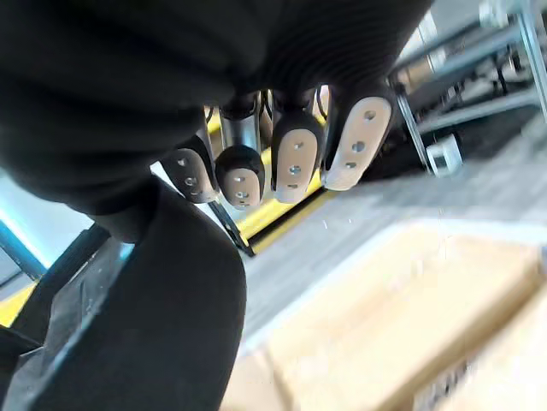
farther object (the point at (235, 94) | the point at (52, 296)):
the point at (52, 296)
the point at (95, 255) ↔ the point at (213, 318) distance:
7.2 cm
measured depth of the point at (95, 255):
12.1 cm
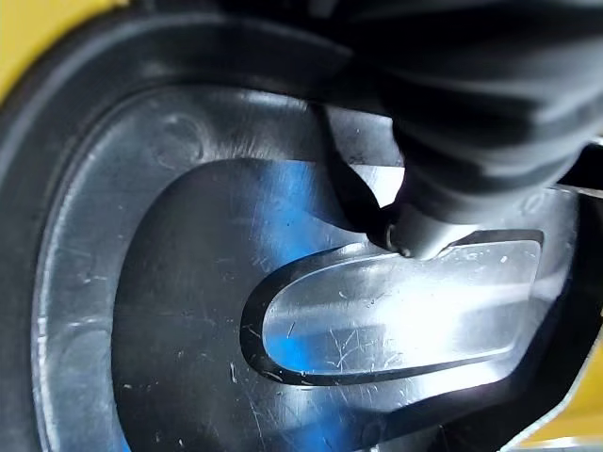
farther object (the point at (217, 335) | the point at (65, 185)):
the point at (217, 335)
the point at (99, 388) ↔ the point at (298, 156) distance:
10.1 cm
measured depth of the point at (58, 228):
6.9 cm
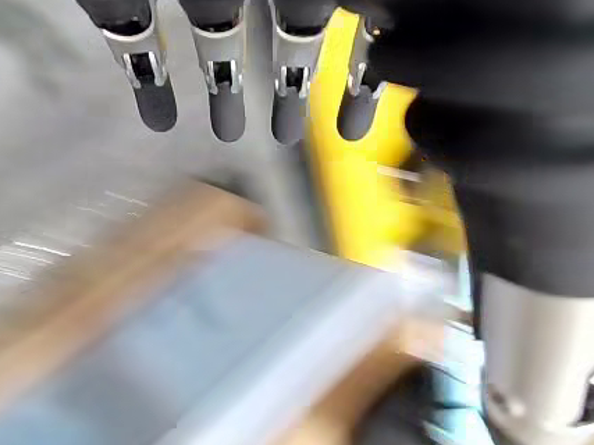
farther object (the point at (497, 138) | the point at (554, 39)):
the point at (497, 138)
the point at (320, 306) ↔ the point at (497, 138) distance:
39.9 cm
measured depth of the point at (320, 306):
47.5 cm
